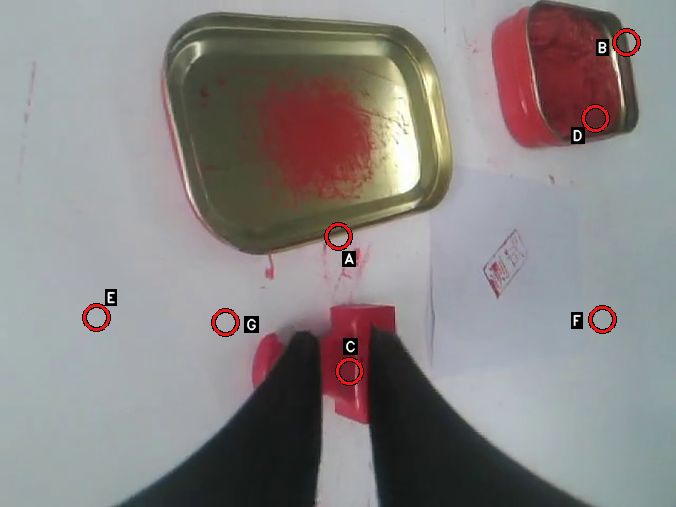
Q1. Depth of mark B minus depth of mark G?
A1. Approx. 18.7 cm.

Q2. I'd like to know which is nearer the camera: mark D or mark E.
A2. Mark E.

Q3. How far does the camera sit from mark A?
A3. Approx. 21.4 cm.

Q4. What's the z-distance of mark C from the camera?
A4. Approx. 18.7 cm.

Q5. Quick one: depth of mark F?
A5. Approx. 34.1 cm.

